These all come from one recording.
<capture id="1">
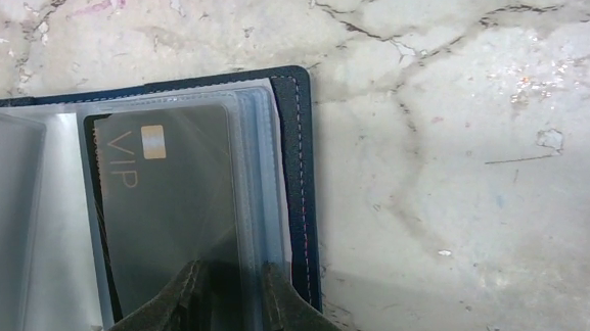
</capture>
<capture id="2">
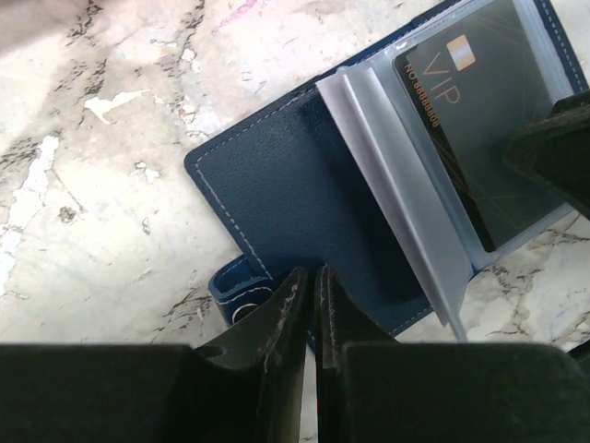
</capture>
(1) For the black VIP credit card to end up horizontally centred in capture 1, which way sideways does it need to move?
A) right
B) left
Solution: A
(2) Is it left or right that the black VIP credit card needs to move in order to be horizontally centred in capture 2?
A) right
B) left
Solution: B
